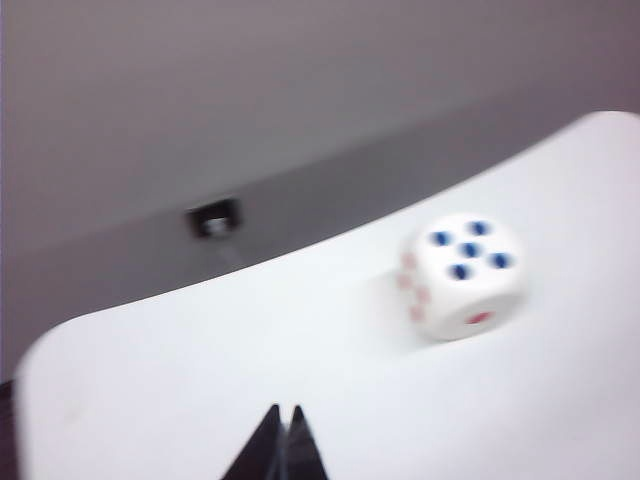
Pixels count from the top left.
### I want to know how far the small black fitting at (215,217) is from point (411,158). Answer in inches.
Roughly 17.4 inches

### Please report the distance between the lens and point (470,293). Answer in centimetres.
Roughly 35.7 centimetres

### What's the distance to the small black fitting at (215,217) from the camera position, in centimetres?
Roughly 89.0 centimetres

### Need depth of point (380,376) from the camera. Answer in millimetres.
Roughly 389 millimetres

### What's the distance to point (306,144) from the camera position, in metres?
Roughly 0.843 metres

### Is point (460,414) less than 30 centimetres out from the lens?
No

